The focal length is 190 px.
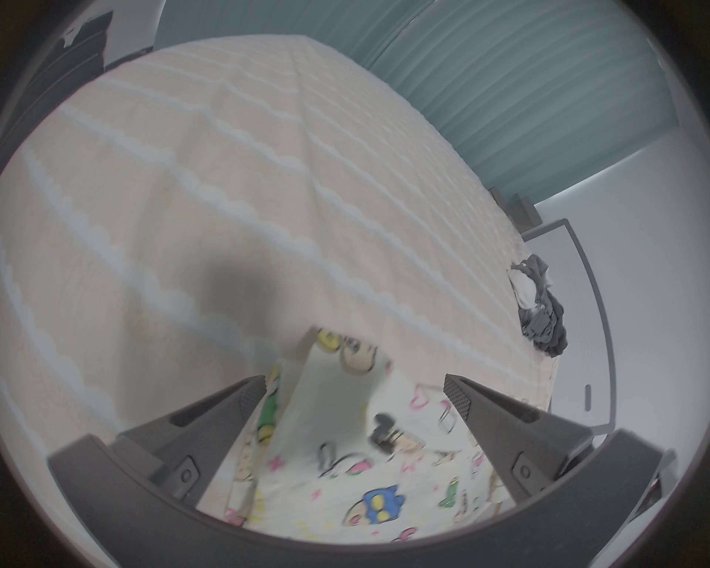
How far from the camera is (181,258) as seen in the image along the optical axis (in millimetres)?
94

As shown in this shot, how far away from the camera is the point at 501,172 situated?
3.698ft

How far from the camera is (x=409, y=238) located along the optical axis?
0.794ft

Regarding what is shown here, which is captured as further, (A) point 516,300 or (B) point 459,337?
(A) point 516,300

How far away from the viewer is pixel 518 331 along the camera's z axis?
474mm

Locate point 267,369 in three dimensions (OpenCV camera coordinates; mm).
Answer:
(-53, 53, 106)

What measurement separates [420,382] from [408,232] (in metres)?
0.182

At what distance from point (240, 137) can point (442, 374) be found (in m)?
0.335

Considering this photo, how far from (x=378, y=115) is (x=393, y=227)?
0.366m

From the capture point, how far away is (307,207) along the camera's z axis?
6.37 inches

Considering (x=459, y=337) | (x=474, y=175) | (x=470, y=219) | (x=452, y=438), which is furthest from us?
(x=474, y=175)

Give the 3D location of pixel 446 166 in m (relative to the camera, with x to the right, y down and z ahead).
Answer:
(0.308, -0.392, 0.541)

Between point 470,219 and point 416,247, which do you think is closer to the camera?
point 416,247

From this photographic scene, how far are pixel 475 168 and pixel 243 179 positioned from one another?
5.387ft

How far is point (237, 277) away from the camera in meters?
0.112

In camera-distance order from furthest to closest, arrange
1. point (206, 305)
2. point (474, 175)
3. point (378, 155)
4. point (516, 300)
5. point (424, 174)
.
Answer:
point (474, 175) → point (516, 300) → point (424, 174) → point (378, 155) → point (206, 305)

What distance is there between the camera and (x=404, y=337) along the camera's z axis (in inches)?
7.16

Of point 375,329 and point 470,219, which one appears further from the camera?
point 470,219

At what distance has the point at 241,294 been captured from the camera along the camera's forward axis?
0.111 metres

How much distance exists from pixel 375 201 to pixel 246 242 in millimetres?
163

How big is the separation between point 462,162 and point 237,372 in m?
1.182

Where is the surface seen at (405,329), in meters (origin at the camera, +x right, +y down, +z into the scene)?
(0.051, 0.045, 0.186)

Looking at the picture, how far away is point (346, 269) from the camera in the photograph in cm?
16.6
